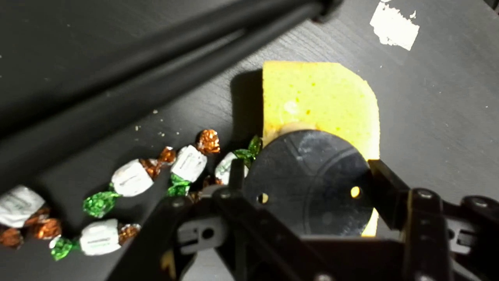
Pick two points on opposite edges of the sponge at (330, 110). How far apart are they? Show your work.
Actual size ~ 6.7 cm
Edges: (263, 109), (378, 112)
Size in the image = sqrt((378 - 263)**2 + (112 - 109)**2) = 115 px
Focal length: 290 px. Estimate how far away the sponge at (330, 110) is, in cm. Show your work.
Distance = focal length * actual size / size in the image = 290 * 6.7 / 115 = 16.9 cm
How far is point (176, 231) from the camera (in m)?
0.098
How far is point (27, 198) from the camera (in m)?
0.171
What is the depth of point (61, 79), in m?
0.175
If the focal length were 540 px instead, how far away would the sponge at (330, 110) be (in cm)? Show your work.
Distance = focal length * actual size / size in the image = 540 * 6.7 / 115 = 31.5 cm
